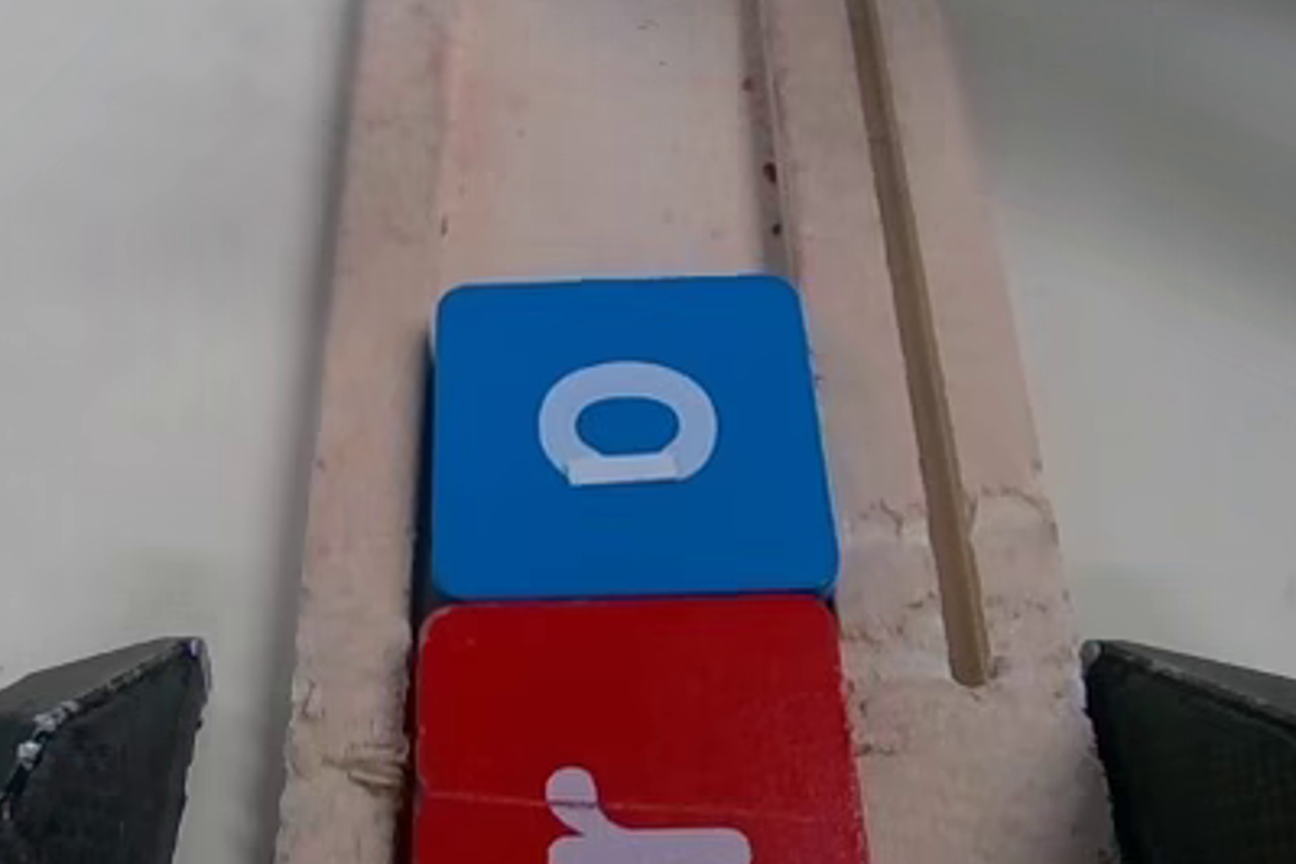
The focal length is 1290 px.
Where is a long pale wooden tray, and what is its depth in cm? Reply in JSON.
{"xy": [654, 53], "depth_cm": 13.1}
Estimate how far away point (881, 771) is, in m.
0.093
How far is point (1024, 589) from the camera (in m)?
0.099
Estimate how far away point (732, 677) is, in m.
0.091
